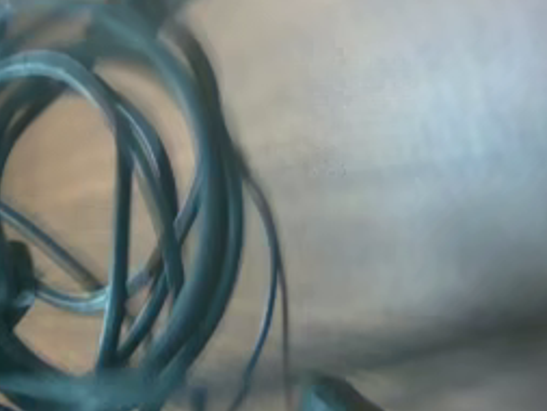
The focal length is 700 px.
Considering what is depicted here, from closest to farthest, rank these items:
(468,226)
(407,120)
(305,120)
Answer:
(468,226)
(407,120)
(305,120)

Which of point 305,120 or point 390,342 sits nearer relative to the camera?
point 390,342

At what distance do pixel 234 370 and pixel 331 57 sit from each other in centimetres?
14.7

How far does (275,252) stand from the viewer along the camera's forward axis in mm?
303

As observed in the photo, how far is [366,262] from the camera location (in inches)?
10.07

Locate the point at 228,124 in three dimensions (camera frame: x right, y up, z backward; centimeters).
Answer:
(-2.3, 3.9, -34.2)

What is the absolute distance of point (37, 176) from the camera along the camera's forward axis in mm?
671

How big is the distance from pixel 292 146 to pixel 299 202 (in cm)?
2.4

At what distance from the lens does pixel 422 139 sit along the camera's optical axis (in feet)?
0.770

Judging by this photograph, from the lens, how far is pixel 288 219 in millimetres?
296

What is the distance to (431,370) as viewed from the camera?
0.229 meters

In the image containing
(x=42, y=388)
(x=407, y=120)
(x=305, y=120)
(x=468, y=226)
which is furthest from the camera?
(x=305, y=120)

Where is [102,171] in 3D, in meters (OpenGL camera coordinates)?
(-0.124, 0.024, -0.498)

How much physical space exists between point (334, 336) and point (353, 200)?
5.1 centimetres

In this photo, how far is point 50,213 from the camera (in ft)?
2.038

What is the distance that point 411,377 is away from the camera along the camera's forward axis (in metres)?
0.236

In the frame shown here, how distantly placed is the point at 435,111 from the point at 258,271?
0.116 m

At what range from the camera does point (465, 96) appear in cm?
22.1

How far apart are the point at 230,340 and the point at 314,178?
0.095m

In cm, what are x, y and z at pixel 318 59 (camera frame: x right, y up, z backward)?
(1.7, 5.8, -28.3)

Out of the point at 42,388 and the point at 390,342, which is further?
the point at 390,342

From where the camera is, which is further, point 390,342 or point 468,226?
point 390,342

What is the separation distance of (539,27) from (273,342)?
162 mm
